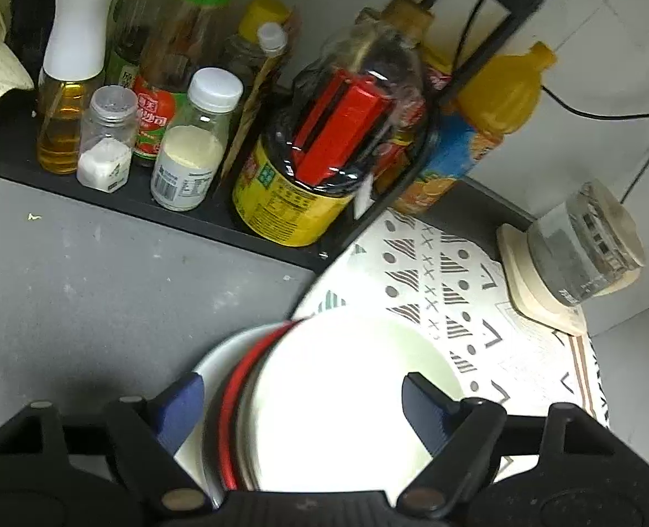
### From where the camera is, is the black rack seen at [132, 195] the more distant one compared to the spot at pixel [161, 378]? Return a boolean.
true

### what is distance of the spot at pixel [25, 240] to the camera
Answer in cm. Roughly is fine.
28cm

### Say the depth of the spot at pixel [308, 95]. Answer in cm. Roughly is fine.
29cm

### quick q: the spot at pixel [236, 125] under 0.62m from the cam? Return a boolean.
true

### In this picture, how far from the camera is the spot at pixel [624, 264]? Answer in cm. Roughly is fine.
47cm

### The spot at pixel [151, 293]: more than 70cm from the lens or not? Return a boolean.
false

